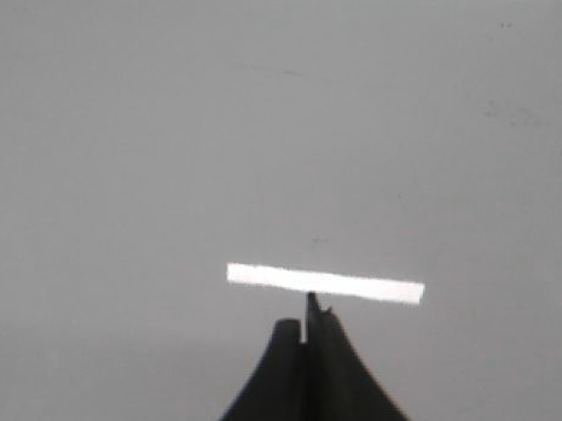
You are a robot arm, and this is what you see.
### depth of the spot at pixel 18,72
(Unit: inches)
14.1 inches

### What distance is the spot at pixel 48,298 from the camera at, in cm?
33.4 centimetres

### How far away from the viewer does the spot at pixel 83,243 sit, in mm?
340 millimetres

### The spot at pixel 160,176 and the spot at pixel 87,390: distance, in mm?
123 millimetres

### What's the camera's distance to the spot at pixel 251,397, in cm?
8.5 centimetres

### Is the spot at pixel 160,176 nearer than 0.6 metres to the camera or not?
yes

